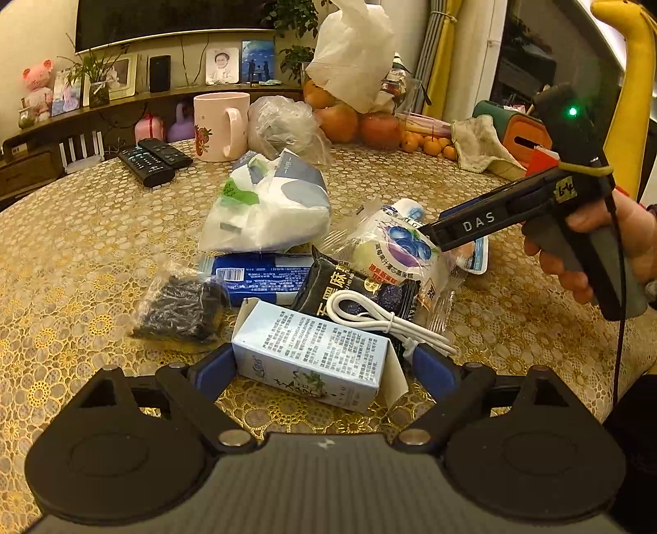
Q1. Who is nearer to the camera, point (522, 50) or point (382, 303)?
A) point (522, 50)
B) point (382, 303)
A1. B) point (382, 303)

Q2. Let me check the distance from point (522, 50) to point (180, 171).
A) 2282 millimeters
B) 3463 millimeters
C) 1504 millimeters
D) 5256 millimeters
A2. A) 2282 millimeters

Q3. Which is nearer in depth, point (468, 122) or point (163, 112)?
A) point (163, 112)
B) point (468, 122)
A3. B) point (468, 122)

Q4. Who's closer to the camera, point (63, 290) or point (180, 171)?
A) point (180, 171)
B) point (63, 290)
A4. B) point (63, 290)

